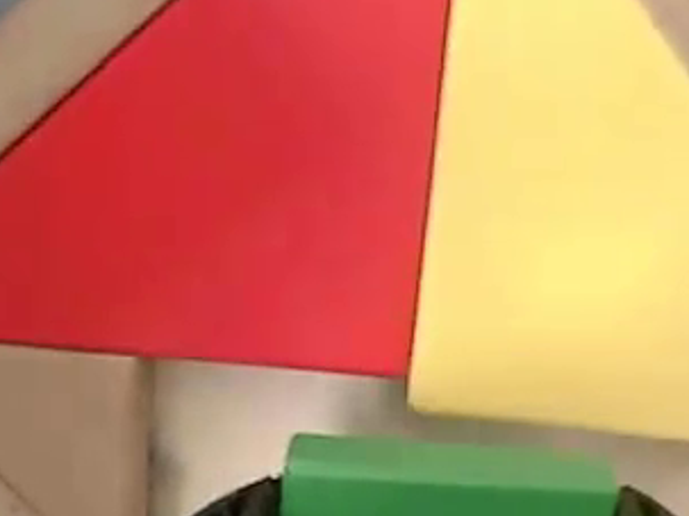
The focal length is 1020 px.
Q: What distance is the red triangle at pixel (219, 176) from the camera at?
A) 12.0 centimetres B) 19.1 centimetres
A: A
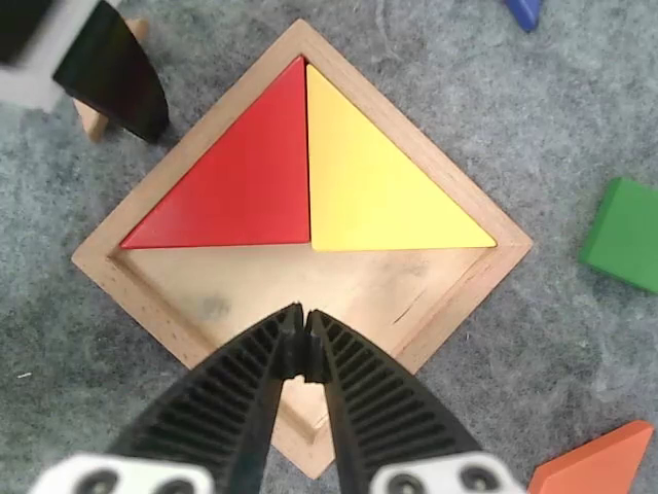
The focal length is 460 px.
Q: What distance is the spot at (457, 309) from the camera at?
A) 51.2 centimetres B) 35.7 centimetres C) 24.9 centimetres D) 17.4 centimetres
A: D
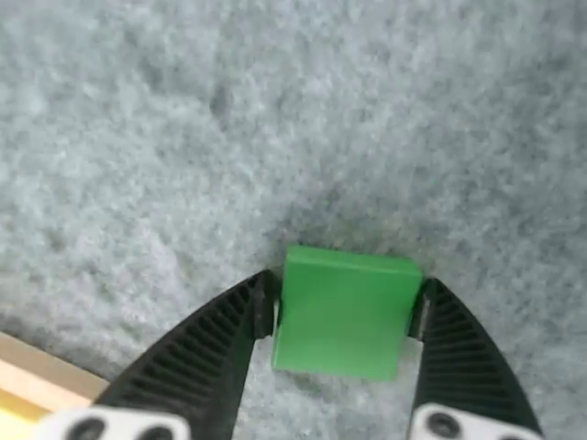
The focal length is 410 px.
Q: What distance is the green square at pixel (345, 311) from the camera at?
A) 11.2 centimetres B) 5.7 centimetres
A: A
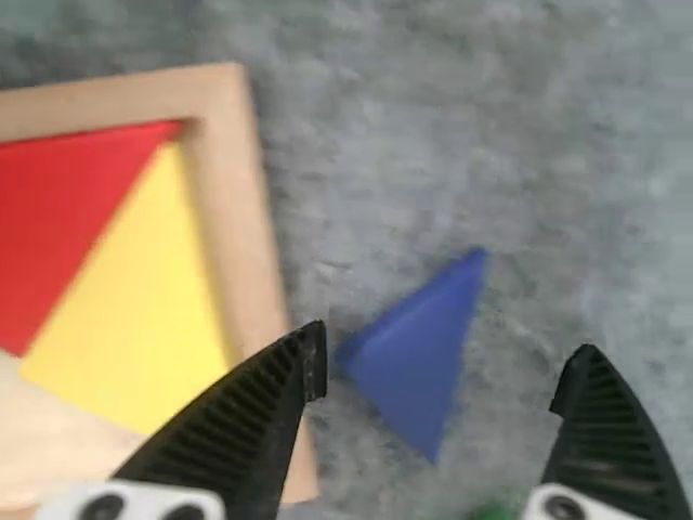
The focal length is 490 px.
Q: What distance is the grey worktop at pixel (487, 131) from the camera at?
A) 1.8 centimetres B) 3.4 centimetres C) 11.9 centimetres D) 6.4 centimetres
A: C
